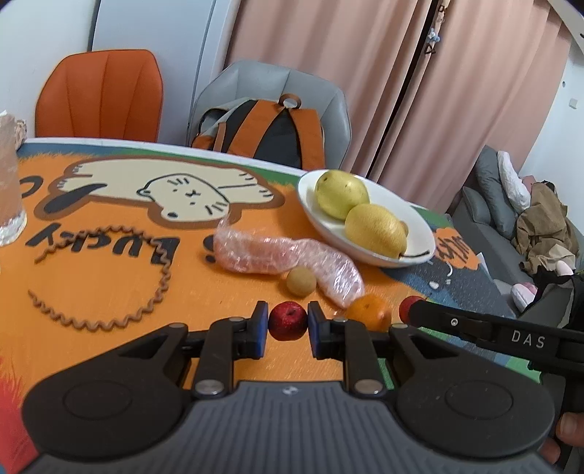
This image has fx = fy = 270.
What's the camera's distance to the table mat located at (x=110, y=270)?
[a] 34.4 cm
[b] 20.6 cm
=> [b] 20.6 cm
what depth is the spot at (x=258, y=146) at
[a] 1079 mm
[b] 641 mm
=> [b] 641 mm
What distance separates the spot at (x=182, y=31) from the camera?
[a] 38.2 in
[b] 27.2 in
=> [b] 27.2 in
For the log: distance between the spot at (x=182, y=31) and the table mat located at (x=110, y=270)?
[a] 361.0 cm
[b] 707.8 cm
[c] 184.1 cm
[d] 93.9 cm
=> [d] 93.9 cm
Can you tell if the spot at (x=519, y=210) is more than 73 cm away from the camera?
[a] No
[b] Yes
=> [b] Yes
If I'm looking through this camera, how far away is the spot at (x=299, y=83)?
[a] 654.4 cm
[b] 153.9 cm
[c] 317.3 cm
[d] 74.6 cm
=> [d] 74.6 cm
